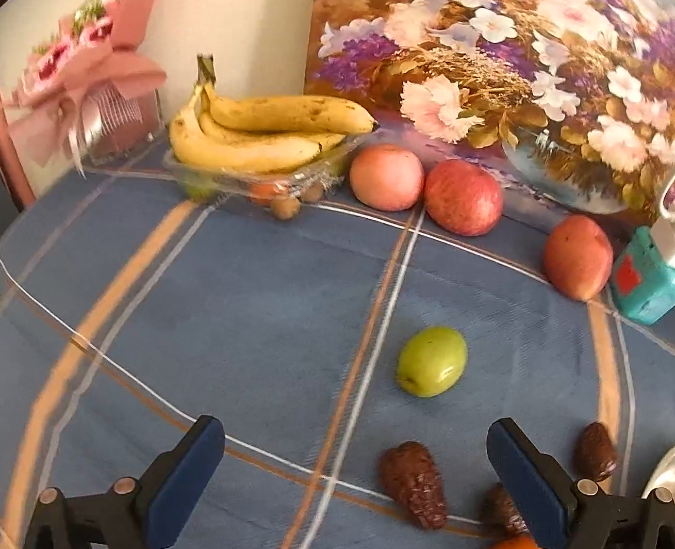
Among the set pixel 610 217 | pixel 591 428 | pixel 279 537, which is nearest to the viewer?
pixel 279 537

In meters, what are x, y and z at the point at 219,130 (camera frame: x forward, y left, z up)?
(0.299, 0.125, 0.158)

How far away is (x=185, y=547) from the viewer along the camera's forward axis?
0.12 m

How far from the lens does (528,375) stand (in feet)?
0.63

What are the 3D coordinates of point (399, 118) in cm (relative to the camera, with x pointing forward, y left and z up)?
(30.8, -6.3, 17.1)

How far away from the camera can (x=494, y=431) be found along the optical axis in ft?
0.29

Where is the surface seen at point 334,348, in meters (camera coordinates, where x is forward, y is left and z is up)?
(0.209, 0.002, -0.050)

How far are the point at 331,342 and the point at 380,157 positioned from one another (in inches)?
6.88

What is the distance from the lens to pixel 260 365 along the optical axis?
20.0 centimetres

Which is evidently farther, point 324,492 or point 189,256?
point 189,256

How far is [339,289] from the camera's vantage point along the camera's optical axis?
24.1cm

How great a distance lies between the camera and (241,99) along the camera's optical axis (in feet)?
0.92

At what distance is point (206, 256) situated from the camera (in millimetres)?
263

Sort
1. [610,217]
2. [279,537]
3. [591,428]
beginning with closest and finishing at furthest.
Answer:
1. [279,537]
2. [591,428]
3. [610,217]

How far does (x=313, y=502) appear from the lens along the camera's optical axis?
0.14 m

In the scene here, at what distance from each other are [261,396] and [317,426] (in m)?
0.04

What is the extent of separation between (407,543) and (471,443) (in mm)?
75

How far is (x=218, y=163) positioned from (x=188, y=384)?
0.19 meters

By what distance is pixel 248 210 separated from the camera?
0.988ft

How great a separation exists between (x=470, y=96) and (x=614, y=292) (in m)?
0.27

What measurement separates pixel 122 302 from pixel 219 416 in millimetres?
142

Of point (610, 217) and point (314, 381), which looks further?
point (610, 217)
